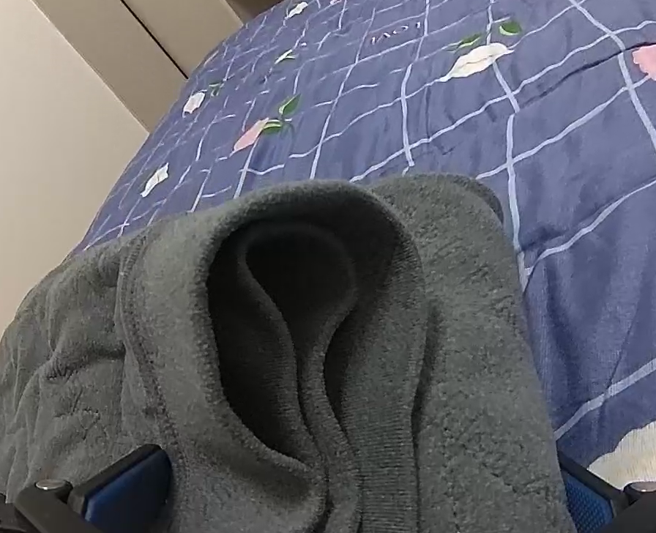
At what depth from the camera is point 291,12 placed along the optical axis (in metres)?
0.90

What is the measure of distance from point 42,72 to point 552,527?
6.159 feet

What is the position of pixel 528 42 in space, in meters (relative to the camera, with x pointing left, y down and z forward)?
(-0.124, -0.144, 0.309)

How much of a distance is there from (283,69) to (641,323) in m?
0.54

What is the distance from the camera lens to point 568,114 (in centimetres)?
23.0

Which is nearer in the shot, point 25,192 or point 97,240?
point 97,240

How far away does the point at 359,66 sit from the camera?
18.22 inches

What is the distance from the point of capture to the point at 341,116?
400 mm

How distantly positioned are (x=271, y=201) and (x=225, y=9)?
1.71 m

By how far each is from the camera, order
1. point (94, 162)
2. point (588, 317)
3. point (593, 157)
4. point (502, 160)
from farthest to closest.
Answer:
point (94, 162) → point (502, 160) → point (593, 157) → point (588, 317)

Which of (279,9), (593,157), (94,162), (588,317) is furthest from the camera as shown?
(94,162)

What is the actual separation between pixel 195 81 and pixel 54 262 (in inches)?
30.11

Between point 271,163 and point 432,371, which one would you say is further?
point 271,163

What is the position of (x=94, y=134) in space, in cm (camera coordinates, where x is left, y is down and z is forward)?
(77.3, -45.2, 167.4)

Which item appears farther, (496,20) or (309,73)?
(309,73)

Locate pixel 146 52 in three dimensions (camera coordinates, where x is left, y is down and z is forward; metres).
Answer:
(0.614, -0.737, 1.694)

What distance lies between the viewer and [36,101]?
1.49m

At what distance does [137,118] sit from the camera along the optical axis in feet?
6.12

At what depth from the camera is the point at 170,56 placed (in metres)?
1.70

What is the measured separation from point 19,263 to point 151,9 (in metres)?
0.91

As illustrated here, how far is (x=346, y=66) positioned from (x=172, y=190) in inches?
7.98

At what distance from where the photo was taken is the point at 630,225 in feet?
0.53

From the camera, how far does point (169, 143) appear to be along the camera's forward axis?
2.255 feet
